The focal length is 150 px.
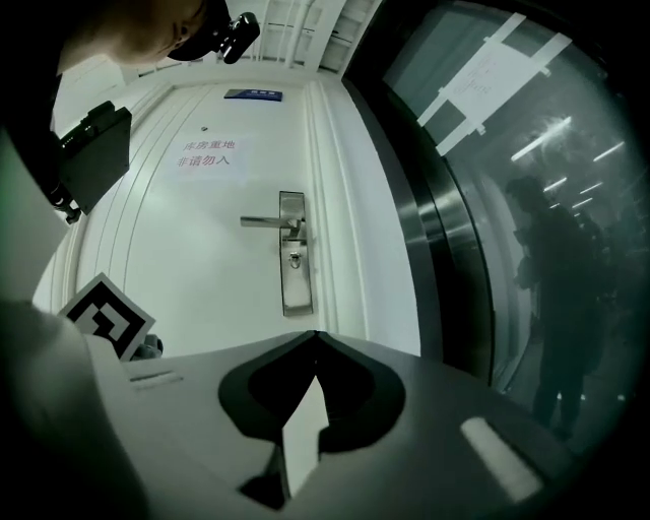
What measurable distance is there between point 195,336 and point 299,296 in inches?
10.40

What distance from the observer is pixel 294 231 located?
0.356m

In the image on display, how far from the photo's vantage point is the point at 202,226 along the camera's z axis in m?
0.326

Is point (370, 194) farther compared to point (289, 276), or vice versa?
point (370, 194)

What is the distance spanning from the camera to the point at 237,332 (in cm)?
29.6

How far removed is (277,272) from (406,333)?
38.3 cm

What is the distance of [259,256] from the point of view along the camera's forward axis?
13.99 inches

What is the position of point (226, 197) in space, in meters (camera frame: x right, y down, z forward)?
(-0.263, -0.161, 0.362)

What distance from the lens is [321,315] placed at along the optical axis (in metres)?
0.348

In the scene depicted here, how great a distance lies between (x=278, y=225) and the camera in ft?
1.070

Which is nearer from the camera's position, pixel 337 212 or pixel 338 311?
pixel 338 311

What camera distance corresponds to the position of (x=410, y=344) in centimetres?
36.4

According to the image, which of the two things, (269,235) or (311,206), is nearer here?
(269,235)

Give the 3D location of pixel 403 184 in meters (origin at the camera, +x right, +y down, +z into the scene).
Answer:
(0.275, -0.249, 0.465)

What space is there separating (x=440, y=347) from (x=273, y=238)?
0.549 meters

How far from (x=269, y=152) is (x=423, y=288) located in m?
0.641

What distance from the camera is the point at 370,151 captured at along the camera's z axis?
53.6 centimetres
